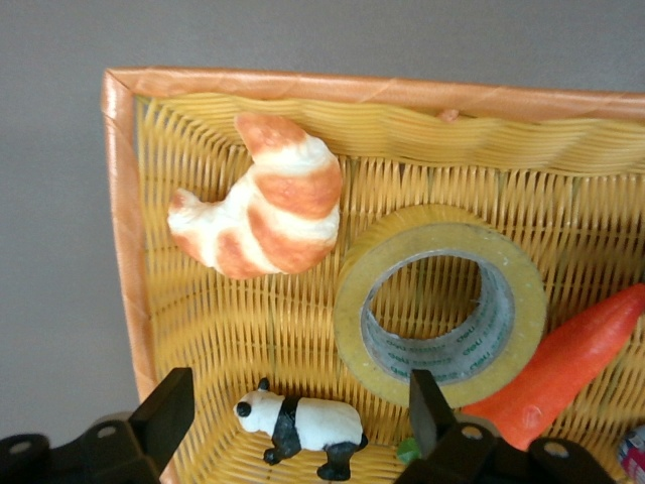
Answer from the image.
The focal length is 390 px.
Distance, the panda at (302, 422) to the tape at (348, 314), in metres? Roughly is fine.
0.10 m
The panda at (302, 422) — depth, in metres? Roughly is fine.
0.26 m
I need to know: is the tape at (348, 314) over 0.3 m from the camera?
nope
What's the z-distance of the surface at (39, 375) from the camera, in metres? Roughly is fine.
0.31 m
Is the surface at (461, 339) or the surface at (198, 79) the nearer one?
the surface at (198, 79)
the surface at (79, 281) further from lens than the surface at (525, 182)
yep
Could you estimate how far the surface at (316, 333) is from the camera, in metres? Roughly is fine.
0.27 m
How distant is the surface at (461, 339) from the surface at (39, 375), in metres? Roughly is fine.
0.33 m
